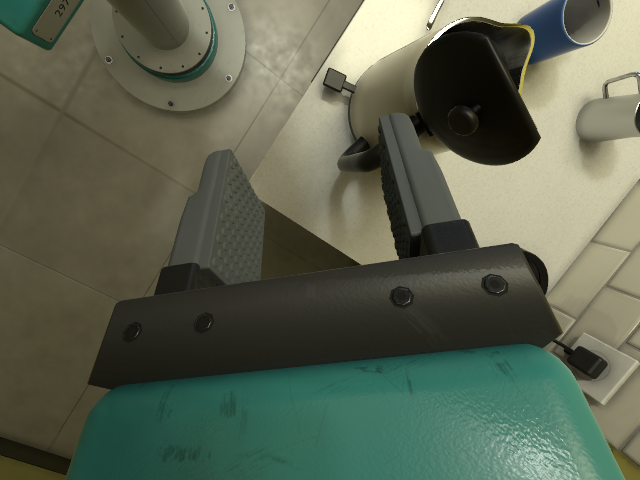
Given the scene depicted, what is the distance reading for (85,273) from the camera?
4.404ft

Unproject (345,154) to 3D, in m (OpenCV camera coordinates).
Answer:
(0.037, -0.123, 0.447)

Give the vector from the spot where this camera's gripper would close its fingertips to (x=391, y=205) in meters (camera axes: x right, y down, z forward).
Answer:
(0.027, 0.017, -0.021)

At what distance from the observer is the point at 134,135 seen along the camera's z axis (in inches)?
49.18

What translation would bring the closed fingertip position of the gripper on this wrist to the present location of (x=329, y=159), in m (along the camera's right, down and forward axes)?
(0.018, -0.102, 0.374)

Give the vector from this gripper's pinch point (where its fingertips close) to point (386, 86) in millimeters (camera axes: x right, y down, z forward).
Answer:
(80, -150, 234)

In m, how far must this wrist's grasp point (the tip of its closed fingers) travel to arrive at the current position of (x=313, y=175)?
0.38

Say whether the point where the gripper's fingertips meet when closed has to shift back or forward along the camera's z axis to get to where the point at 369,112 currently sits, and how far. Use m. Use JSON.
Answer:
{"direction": "forward", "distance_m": 0.283}

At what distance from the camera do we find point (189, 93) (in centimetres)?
120.6

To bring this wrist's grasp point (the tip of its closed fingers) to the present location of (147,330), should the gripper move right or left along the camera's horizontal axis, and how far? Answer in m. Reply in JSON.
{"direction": "left", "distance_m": 0.037}

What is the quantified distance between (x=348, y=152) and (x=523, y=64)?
0.22 meters

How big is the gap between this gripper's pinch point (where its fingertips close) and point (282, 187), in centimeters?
38.1

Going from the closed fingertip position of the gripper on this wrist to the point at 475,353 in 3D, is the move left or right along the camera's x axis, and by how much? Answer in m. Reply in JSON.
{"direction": "right", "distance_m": 0.030}

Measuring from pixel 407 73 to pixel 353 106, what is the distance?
145 mm

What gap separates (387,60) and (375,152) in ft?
0.49

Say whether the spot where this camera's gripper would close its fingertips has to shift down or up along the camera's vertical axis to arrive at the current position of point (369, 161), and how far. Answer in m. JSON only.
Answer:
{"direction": "up", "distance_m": 0.056}

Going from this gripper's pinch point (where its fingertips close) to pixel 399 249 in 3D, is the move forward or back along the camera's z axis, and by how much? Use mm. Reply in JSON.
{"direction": "back", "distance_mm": 24}

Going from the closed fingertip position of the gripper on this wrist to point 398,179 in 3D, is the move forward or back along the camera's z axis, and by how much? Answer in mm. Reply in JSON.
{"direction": "back", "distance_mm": 38}

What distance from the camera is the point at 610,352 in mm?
489

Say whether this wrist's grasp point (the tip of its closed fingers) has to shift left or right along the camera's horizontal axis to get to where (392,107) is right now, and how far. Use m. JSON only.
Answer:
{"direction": "right", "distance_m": 0.086}
